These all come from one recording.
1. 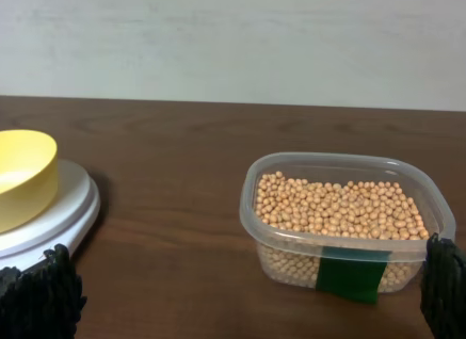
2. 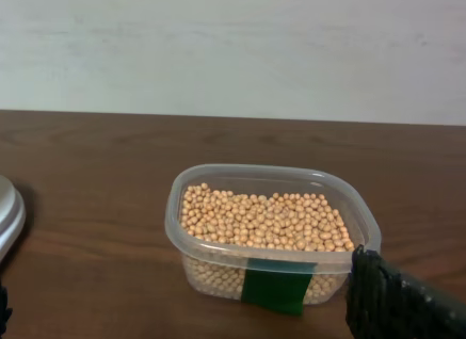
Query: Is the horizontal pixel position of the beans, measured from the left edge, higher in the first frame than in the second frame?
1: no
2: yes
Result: 2: yes
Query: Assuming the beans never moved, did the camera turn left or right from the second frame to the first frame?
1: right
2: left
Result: 2: left
